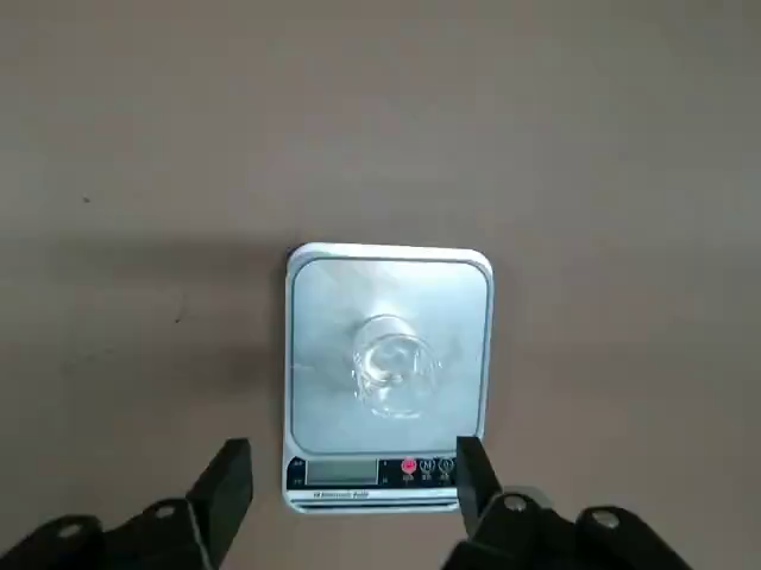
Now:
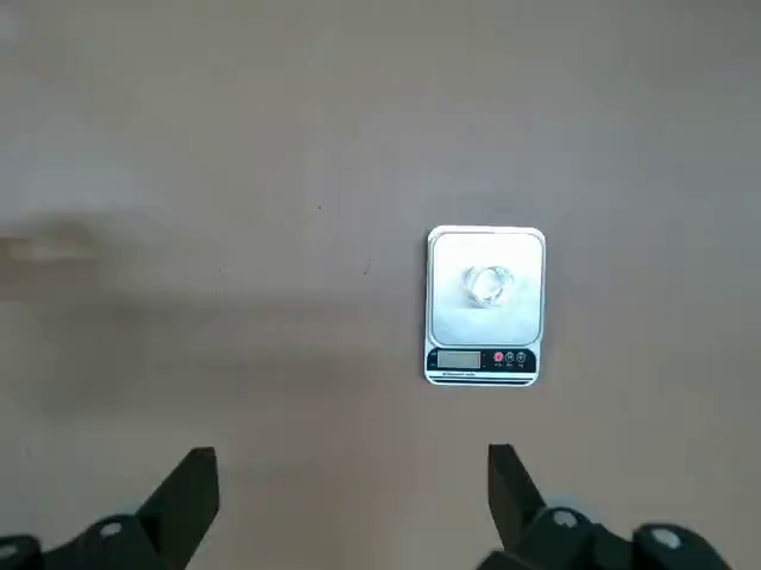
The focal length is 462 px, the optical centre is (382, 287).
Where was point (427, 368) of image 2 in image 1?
[287, 487]
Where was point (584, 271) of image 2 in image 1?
[551, 320]
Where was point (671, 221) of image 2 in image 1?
[685, 243]
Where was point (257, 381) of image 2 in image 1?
out of view
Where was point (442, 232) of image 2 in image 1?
[314, 256]
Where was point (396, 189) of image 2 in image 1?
[233, 171]
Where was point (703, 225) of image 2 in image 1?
[729, 249]
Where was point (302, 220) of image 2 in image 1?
[51, 222]
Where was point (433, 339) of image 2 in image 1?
[296, 445]
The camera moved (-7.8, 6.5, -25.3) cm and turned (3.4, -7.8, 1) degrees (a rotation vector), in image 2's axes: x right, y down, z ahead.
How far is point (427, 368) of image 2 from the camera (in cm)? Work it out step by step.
Match in image 1: (287, 487)
Lens distortion: small
With the camera's turn undone = (287, 487) rotated by (-3.4, 7.8, -1) degrees = (353, 518)
Disparity in y = 518 - 368 = 150 px
Pixels from centre = 518 - 287 = 231 px
Depth = (focal length × move down - pixels from centre × move ahead) / disparity = (462 × 6.5 - 231 × (-25.3)) / 150 = (3003 - (-5844.3)) / 150 = 8847.3 / 150 = 59.0 cm
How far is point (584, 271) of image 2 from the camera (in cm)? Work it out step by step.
Match in image 1: (551, 320)
Lens distortion: small
With the camera's turn undone = (551, 320) rotated by (-3.4, 7.8, -1) degrees = (629, 347)
Disparity in y = 347 - 271 = 76 px
Pixels from centre = 347 - 287 = 60 px
Depth = (focal length × move down - pixels from centre × move ahead) / disparity = (462 × 6.5 - 60 × (-25.3)) / 76 = (3003 - (-1518)) / 76 = 4521 / 76 = 59.5 cm
